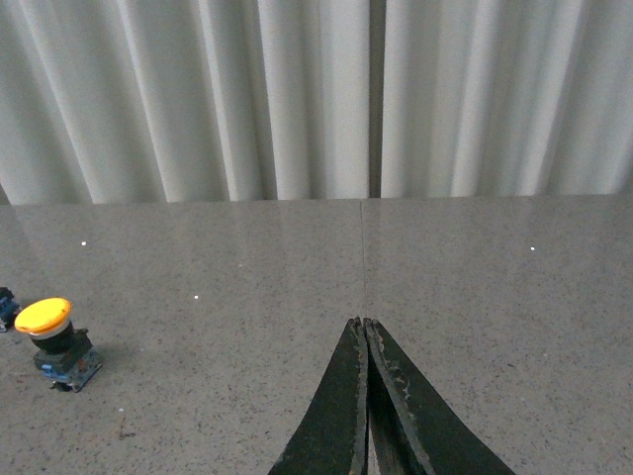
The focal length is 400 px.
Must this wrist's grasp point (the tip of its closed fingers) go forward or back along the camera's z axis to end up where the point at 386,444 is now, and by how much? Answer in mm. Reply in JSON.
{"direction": "back", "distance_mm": 26}

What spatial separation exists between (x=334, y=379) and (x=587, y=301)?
436 mm

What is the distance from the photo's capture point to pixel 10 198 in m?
0.678

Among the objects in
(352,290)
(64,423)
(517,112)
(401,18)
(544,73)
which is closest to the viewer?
(64,423)

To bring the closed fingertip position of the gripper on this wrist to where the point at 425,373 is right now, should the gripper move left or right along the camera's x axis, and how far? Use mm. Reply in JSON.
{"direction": "right", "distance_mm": 86}

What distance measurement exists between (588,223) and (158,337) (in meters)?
0.580

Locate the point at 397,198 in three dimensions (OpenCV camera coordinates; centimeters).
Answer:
(13.2, -7.2, 65.0)

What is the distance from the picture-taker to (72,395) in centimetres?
33.3

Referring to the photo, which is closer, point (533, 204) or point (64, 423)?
point (64, 423)

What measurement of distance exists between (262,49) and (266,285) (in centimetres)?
32.9

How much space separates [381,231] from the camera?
1.828ft

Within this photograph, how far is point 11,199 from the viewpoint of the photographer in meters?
0.680

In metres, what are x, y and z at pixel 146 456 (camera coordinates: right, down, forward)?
(-0.124, 0.156, 0.284)

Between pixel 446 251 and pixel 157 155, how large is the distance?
467 millimetres

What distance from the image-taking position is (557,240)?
0.516m

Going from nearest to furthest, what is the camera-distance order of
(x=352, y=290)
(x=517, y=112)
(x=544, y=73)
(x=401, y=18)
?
(x=352, y=290), (x=401, y=18), (x=544, y=73), (x=517, y=112)

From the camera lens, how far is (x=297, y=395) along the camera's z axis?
0.323 m

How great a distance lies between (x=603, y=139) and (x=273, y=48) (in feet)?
1.706

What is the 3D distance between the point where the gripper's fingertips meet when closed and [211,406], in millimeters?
261

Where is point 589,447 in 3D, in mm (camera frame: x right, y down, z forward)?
(193, 145, 276)

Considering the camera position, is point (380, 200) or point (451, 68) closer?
point (451, 68)

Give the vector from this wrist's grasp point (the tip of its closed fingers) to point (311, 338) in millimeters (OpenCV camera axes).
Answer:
(-13, 70, 278)

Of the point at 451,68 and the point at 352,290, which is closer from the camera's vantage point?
the point at 352,290

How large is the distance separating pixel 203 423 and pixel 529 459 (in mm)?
239

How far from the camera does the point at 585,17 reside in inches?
20.40

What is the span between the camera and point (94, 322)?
41.4 centimetres

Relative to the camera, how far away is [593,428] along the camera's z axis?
0.287m
